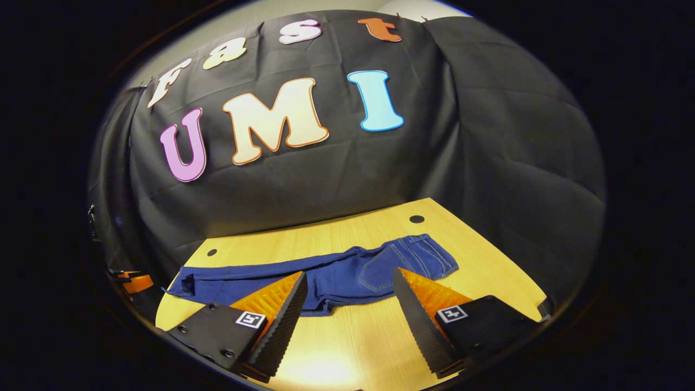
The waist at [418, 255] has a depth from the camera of 38.3cm.
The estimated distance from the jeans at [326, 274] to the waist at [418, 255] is 23.9cm.
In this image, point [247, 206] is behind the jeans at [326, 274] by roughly 19.3cm.
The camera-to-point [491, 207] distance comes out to 64.2cm.
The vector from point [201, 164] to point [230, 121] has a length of 22.1cm.
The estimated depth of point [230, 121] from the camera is 45.9cm.
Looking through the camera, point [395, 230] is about 57.0cm away.
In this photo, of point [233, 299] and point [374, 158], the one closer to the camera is point [233, 299].
